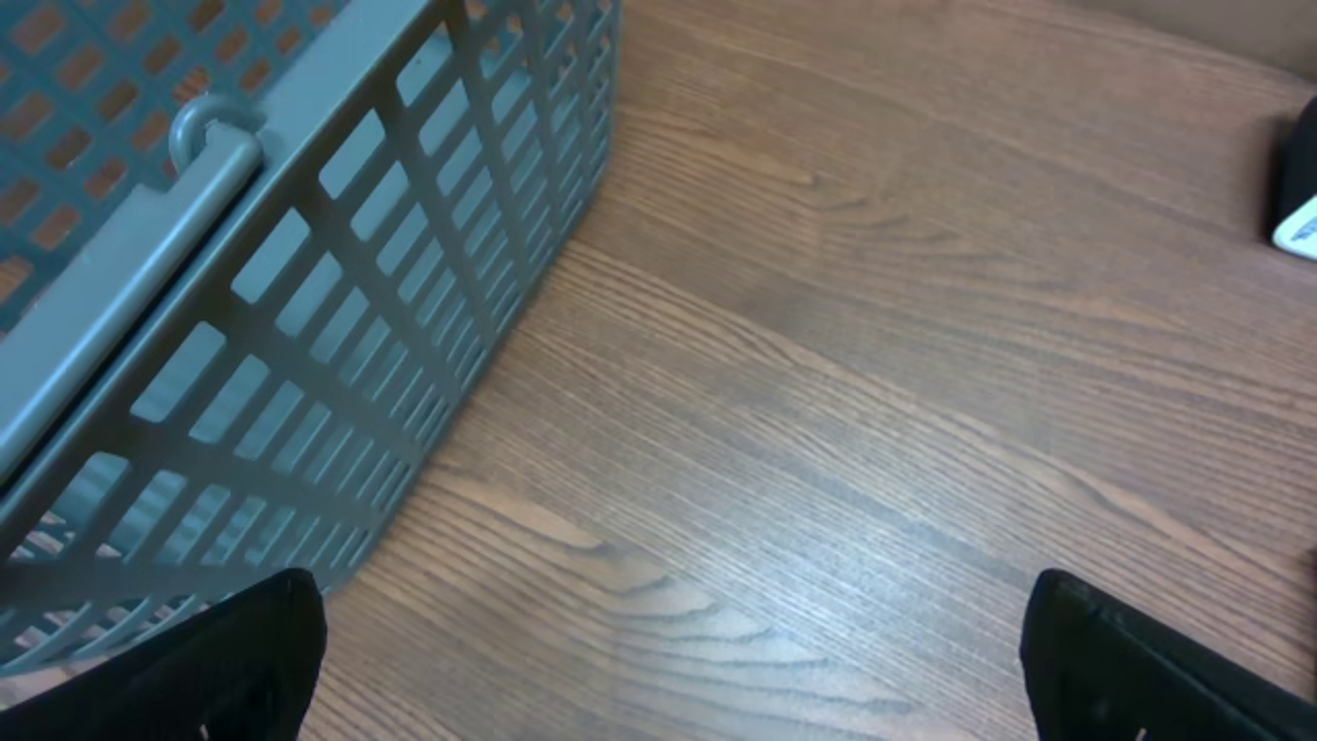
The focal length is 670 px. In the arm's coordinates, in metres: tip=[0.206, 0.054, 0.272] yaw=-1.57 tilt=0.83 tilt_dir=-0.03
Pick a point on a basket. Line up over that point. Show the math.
Basket: pixel (363, 274)
Spot straight below the gripper: (642, 627)
Gap right in the image ≈ -0.094 m
Gap up in the image ≈ 0.104 m
Image right, in the arm's axes = (cos(yaw), sin(yaw)) = (cos(-1.57), sin(-1.57)) = (0.001, -1.000)
Image up, in the arm's axes = (-sin(yaw), cos(yaw)) = (1.000, 0.001)
Move = gap right × image right + gap up × image up = -0.094 × (0.001, -1.000) + 0.104 × (1.000, 0.001) = (0.104, 0.094) m
Goal = tip + move = (0.206, 0.054) + (0.104, 0.094) = (0.310, 0.148) m
Length of the move = √(0.104² + 0.094²) = 0.140 m
Lined up to begin with (within 0.02 m)? 0.140 ≥ 0.02, so no
